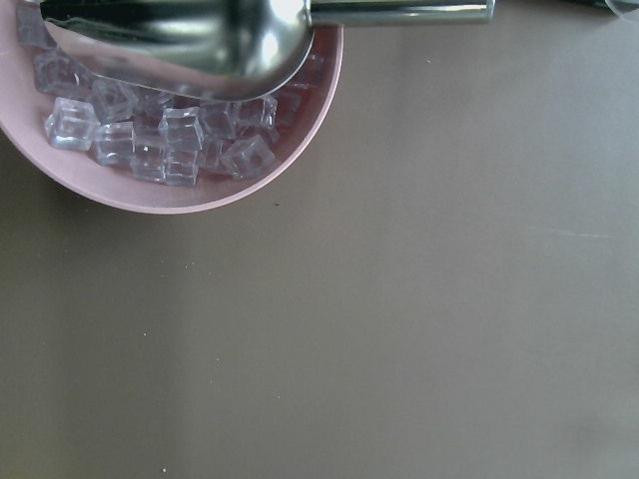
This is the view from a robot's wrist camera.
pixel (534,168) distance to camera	38 centimetres.
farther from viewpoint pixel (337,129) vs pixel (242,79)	Pixel (337,129).
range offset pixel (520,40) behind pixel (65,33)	12 centimetres.
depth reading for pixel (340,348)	38 centimetres.
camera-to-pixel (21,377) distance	36 centimetres.
